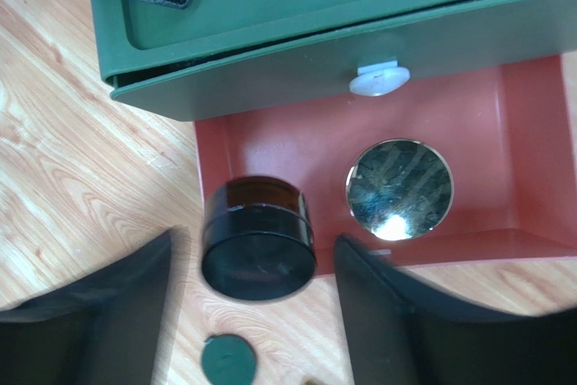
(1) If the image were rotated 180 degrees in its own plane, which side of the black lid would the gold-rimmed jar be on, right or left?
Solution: Left
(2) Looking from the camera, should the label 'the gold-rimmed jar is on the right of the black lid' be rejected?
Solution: No
